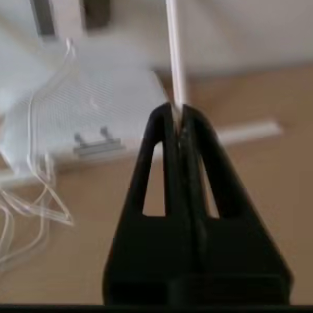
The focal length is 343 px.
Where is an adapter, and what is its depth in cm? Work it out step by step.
Pixel: (66, 6)
Endpoints: (51, 6), (82, 0)
Apparent size = sqrt((82 - 51)**2 + (6 - 0)**2) = 32 px
Actual size ~ 3.3 cm
Distance = focal length * actual size / apparent size = 343 * 3.3 / 32 = 35.4 cm
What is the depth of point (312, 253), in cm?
31.7
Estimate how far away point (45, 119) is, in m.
0.422
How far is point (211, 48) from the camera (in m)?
0.474
